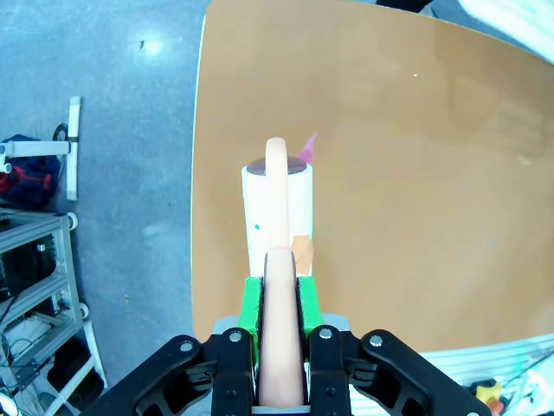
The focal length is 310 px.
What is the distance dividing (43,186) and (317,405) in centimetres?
158.6

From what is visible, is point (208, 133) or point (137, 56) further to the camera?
point (137, 56)

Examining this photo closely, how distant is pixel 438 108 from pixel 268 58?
0.28m

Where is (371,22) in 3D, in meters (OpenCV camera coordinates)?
(0.152, -0.302, 0.421)

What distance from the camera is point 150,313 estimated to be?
136.1cm

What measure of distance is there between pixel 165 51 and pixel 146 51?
93 millimetres

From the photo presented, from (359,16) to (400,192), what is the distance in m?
0.29

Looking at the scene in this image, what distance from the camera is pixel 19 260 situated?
1024 mm

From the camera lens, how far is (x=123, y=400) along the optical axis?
0.07 metres

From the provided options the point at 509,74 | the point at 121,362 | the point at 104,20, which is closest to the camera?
the point at 509,74

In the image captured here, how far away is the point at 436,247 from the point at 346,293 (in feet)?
0.56

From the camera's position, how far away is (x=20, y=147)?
0.84 m

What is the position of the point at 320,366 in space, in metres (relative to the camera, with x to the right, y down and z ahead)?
(0.013, 0.045, 0.085)

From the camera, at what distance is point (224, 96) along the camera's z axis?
0.45 metres

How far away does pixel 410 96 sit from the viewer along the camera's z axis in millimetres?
440

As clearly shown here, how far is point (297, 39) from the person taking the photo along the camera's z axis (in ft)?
1.42

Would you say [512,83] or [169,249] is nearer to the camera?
[512,83]

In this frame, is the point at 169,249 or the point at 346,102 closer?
the point at 346,102

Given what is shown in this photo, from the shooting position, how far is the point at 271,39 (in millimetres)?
433

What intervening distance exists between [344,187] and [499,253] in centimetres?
33.1

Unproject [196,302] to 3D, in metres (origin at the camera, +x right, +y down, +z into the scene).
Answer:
(-0.135, 0.153, 0.509)

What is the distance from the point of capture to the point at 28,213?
113.2 cm

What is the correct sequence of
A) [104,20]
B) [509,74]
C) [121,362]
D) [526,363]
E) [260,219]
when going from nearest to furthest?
[260,219]
[509,74]
[526,363]
[104,20]
[121,362]
